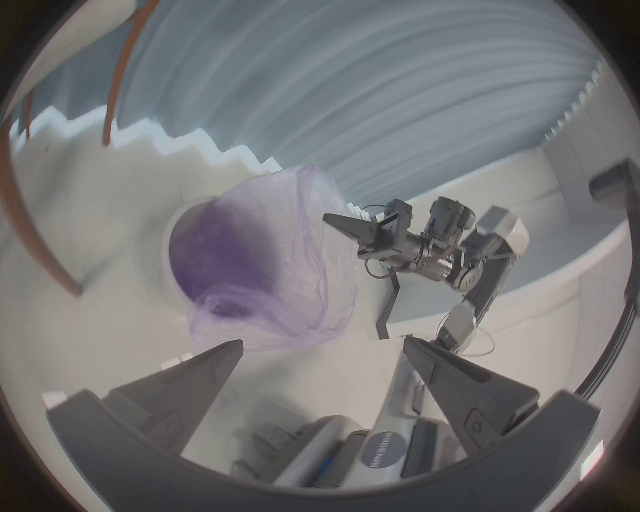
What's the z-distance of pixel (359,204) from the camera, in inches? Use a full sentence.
The depth of pixel (359,204) is 64.6 in.
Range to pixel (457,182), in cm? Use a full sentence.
In this image, the depth of pixel (457,182) is roughly 159.7 cm.
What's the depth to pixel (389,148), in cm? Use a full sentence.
Pixel (389,148) appears at a camera distance of 85.1 cm.
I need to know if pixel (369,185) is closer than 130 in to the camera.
yep
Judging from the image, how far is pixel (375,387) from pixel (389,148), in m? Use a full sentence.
From pixel (375,387) to pixel (389,148) it is 1.537 m.
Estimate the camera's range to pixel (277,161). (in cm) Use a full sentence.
In this image, the depth of pixel (277,161) is roughly 77.7 cm.
